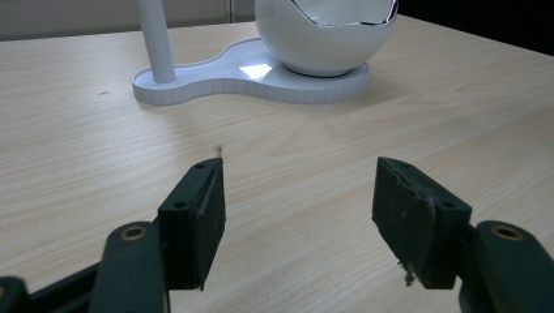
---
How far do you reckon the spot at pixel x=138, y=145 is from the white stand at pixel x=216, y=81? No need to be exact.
10cm.

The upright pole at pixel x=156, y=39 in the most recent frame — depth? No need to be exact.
24cm.

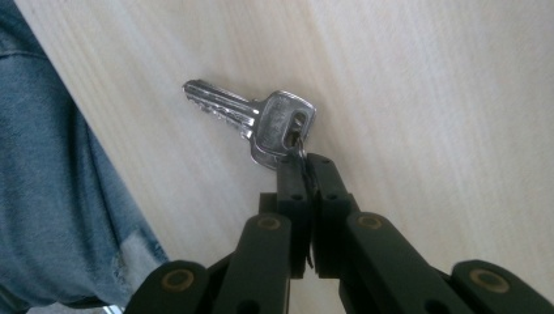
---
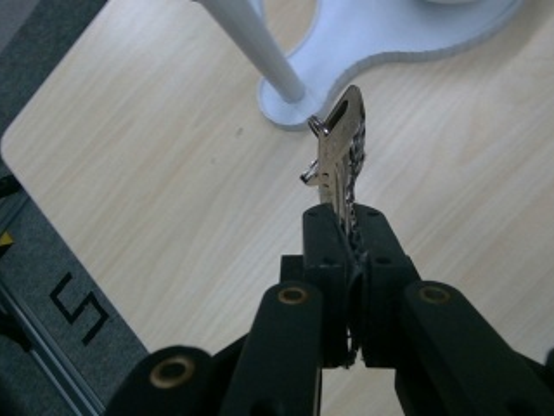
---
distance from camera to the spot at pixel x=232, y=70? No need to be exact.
33cm.

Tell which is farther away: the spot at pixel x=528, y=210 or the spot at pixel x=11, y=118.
The spot at pixel x=11, y=118.

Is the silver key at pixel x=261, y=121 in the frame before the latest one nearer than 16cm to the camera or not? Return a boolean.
True

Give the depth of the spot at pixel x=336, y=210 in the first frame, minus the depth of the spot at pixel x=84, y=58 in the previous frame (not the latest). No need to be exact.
5cm.

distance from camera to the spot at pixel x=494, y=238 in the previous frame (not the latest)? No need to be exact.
13cm.

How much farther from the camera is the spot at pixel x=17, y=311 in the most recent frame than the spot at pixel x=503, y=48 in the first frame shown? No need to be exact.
73cm.

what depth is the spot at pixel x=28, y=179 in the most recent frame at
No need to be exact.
40cm.

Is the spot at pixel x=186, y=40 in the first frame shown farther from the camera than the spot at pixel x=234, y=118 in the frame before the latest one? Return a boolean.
True

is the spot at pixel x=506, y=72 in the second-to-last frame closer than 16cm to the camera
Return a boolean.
True

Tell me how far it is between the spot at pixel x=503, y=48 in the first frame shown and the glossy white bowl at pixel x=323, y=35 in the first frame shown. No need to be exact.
42cm.

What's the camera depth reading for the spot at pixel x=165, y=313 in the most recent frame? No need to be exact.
33cm.

